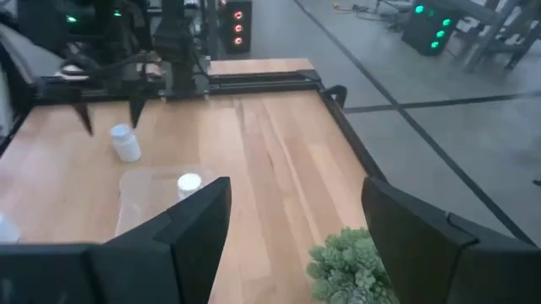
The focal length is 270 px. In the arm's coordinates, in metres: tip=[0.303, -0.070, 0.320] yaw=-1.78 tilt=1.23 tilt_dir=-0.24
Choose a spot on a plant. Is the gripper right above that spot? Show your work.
Plant: pixel (347, 270)
Going straight down, the gripper lands: below the image
Gap right in the image: about 0.096 m
Gap up in the image: about 0.081 m
Image right, in the arm's axes = (cos(yaw), sin(yaw)) = (cos(-1.78), sin(-1.78)) = (-0.208, -0.978)
Image up, in the arm's axes = (-sin(yaw), cos(yaw)) = (0.978, -0.208)
Move = gap right * image right + gap up * image up = 0.096 * (-0.208, -0.978) + 0.081 * (0.978, -0.208) = (0.059, -0.111) m
Target = tip + move = (0.303, -0.070) + (0.059, -0.111) = (0.362, -0.181) m
Distance to move = sqrt(0.059^2 + (-0.111)^2) = 0.126 m
Lined up (within 0.02 m)? 0.126 >= 0.02, so no
